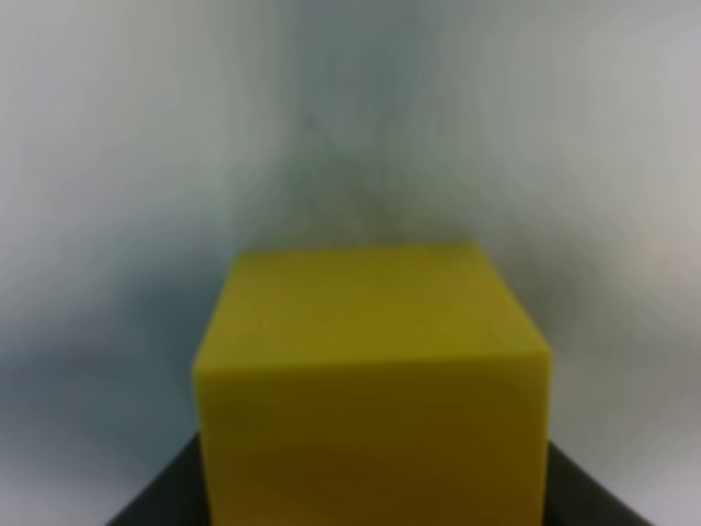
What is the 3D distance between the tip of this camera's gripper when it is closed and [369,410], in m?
0.05

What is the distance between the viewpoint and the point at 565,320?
0.12 m

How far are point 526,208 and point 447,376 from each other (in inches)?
1.98

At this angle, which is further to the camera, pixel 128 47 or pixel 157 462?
pixel 157 462

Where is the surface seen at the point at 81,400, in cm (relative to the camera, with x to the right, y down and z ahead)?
(-5.1, 2.5, 12.3)

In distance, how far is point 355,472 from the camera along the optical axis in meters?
0.08

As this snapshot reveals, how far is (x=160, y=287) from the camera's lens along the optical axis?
117 mm

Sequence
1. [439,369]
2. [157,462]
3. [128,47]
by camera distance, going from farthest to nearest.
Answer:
[157,462] → [128,47] → [439,369]

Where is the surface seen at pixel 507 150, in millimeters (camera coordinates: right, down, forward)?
(25, -20, 112)

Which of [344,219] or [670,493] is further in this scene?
[670,493]

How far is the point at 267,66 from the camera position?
0.11 meters

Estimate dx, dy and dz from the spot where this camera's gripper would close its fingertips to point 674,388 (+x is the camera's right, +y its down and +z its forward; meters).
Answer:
(0.057, -0.007, 0.004)

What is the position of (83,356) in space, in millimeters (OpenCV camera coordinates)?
(-49, 16, 121)

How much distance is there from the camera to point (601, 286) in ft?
0.40

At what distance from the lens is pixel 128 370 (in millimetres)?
122

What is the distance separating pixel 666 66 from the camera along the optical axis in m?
0.11

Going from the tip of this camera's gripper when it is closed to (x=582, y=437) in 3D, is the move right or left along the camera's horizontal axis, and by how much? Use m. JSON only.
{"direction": "right", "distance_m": 0.041}

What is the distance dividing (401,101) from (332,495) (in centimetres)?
6.3

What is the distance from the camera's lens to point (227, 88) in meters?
0.11

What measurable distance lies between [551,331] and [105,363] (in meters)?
0.08

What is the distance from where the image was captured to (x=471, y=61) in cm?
10.7

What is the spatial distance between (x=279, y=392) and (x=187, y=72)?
0.06m

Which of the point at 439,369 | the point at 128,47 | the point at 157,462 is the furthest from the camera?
the point at 157,462

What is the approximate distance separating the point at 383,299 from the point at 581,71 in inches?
2.03

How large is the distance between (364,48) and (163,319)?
58 millimetres

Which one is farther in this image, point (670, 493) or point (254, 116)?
point (670, 493)
